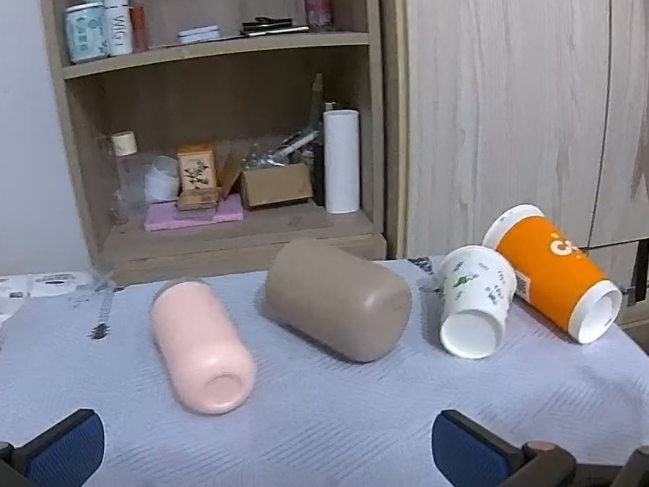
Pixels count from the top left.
After a quarter turn to the left, which edge would the pink plastic cup at (203, 348) be closer to, the bottom or top? Answer: bottom
For someone facing the camera, would it be right to tell them the taupe cup at (339, 300) is on their left compared to the pink plastic cup at (203, 348)? Answer: yes
